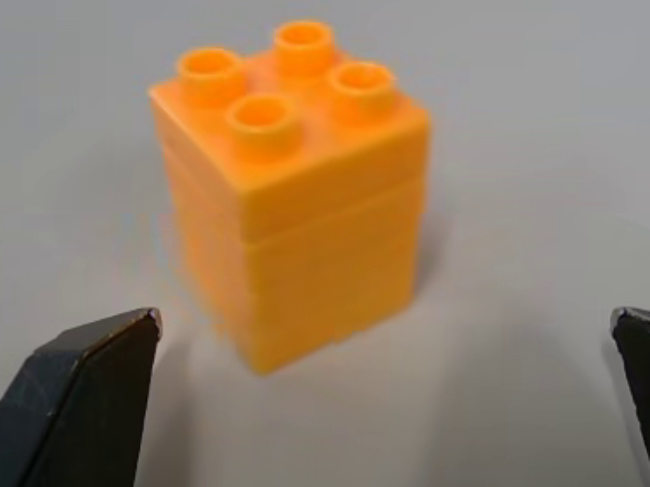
(1) how far apart the spot at pixel column 389, row 208 and the spot at pixel column 108, row 428
[A] 5.2 cm [B] 2.8 cm
Solution: A
(2) how far apart the spot at pixel column 494, row 396 and the spot at pixel column 163, row 116
[A] 6.9 cm [B] 3.9 cm
Solution: A
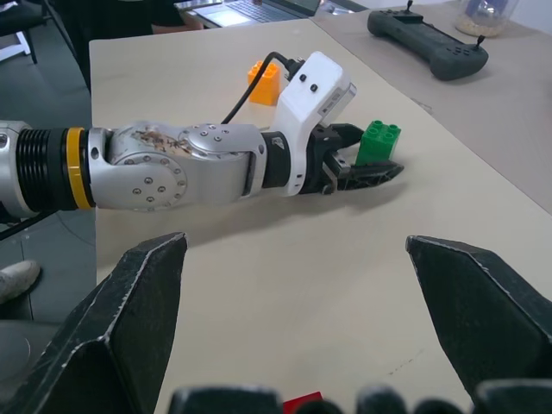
(3) how far apart the spot at pixel column 222, row 134 and the spot at pixel column 17, row 181
[A] 2.9 cm [B] 6.3 cm [C] 29.1 cm [D] 13.5 cm
Solution: D
(4) how far apart the spot at pixel column 403, row 119 and the spot at pixel column 116, row 169
[A] 18.7 cm [B] 33.4 cm
Solution: B
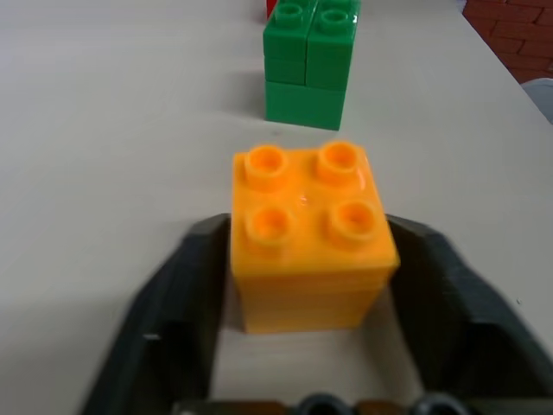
(5) how far apart the spot at pixel column 329, row 135 and the spot at pixel column 422, row 258
[A] 1.7 cm [B] 6.9 cm [C] 14.0 cm [D] 3.4 cm
Solution: B
(6) how far apart the spot at pixel column 271, row 92 and the spot at pixel column 173, row 216
[A] 5.7 cm [B] 10.0 cm
Solution: A
